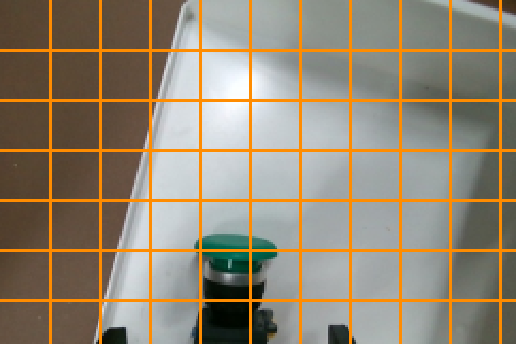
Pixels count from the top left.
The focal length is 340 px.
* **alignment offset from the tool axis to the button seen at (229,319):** 0.1 centimetres right, 1.2 centimetres up
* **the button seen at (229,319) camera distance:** 15.2 centimetres
